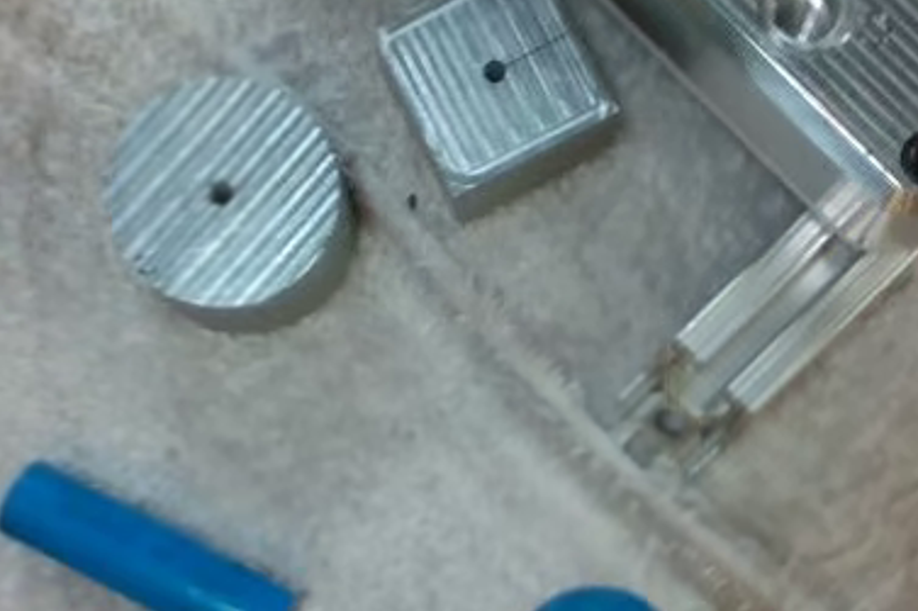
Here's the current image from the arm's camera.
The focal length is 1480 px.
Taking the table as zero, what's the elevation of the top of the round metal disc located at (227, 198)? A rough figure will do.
3 cm.
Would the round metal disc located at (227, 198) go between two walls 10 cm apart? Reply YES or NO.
YES.
